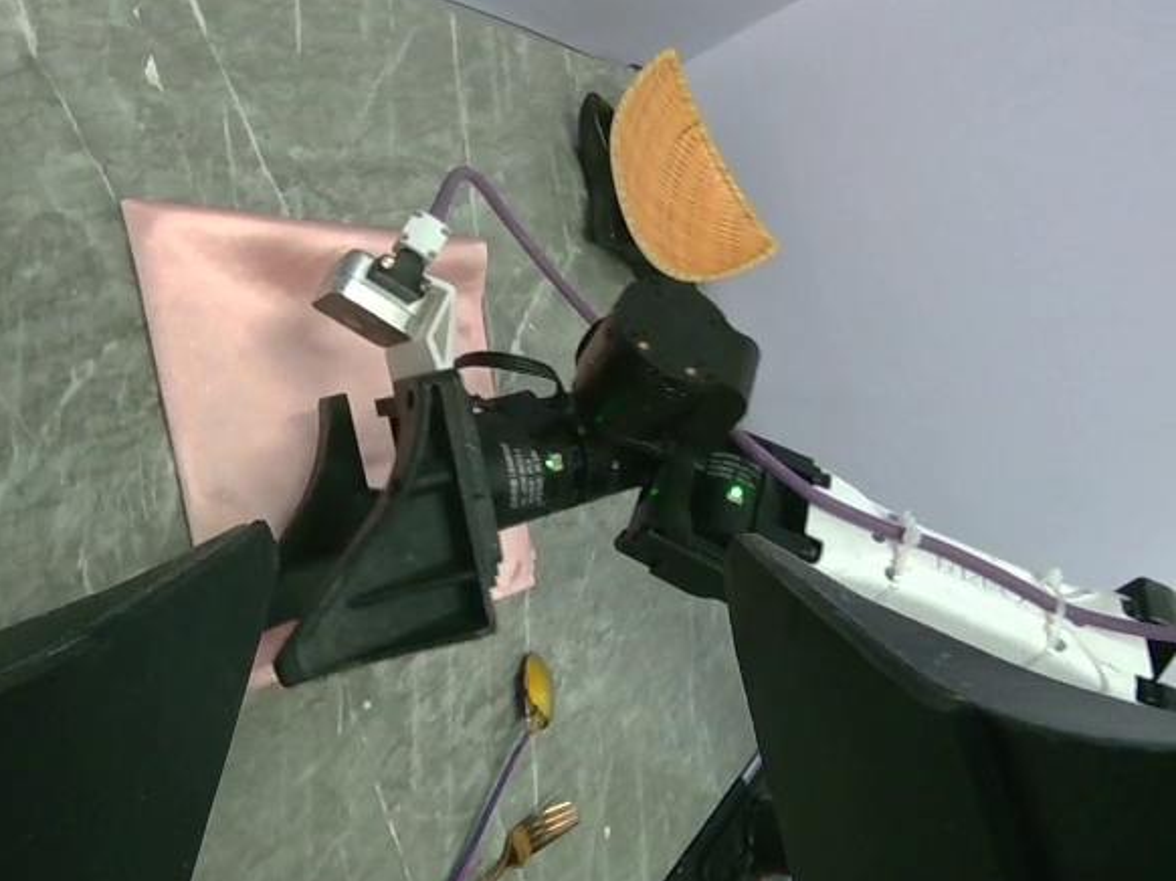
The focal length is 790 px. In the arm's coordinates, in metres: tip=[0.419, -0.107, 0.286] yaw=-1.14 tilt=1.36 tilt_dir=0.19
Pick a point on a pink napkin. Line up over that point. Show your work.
Pink napkin: at (249, 356)
Going straight down, the gripper lands at: (18, 646)
Error right in the picture ~ 0.076 m
Error up in the picture ~ 0.160 m
Picture right, in the arm's axes = (cos(yaw), sin(yaw)) = (cos(-1.14), sin(-1.14)) = (0.418, -0.909)
Picture up, in the arm's axes = (-sin(yaw), cos(yaw)) = (0.909, 0.418)
Move = error right * picture right + error up * picture up = 0.076 * (0.418, -0.909) + 0.160 * (0.909, 0.418) = (0.177, -0.002) m
Goal = tip + move = (0.419, -0.107) + (0.177, -0.002) = (0.596, -0.109) m
Length of the move = sqrt(0.177**2 + (-0.002)**2) = 0.177 m
Already lined up (within 0.02 m)? 0.177 >= 0.02, so no
